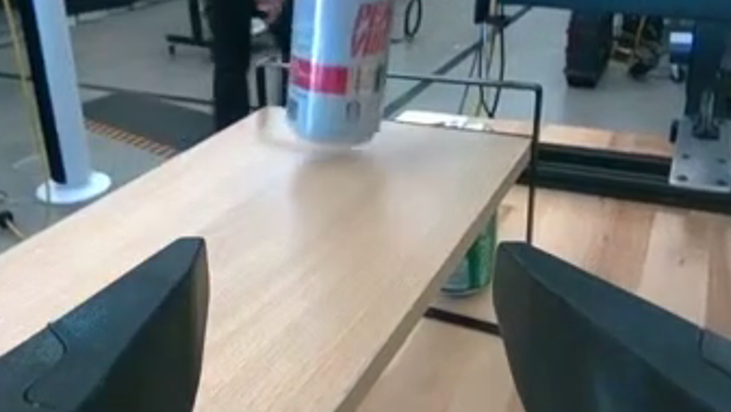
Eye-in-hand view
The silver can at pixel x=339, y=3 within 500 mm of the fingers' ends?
yes
